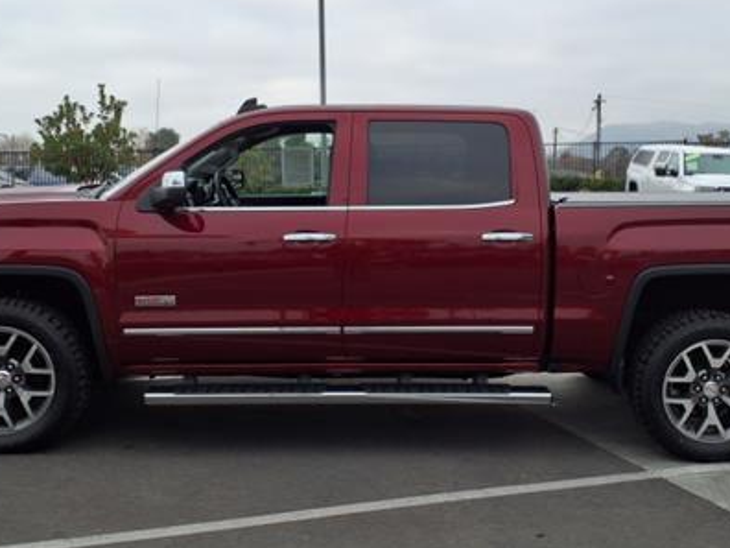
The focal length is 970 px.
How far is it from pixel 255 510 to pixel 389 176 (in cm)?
192

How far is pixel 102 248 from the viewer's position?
5.23 m

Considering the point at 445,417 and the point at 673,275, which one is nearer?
the point at 673,275

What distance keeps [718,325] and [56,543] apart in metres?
3.45

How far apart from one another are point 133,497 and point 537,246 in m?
2.41

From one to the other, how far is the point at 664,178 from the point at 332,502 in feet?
56.4

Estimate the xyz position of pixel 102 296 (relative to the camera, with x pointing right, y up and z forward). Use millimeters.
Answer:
(-1407, -116, 5239)

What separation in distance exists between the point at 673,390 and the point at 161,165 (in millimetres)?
3041

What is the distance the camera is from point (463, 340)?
5255 mm

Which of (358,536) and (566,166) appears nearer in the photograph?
(358,536)

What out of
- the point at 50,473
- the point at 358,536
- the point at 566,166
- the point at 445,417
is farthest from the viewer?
the point at 566,166

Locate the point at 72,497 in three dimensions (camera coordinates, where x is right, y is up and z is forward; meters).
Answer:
(-1.39, -1.06, 4.72)

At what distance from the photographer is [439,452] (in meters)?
5.42

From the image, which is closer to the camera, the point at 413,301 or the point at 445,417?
the point at 413,301

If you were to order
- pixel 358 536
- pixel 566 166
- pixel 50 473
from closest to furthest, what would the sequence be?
pixel 358 536 → pixel 50 473 → pixel 566 166

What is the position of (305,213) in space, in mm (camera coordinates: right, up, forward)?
(-323, 330, 5232)

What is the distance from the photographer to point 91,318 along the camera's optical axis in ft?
17.2

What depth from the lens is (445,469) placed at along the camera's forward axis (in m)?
5.12

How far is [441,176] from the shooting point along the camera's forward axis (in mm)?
5344

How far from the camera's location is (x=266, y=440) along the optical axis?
224 inches

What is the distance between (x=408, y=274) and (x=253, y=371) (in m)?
1.02

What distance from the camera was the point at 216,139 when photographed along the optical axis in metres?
5.37

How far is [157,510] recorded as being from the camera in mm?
4559
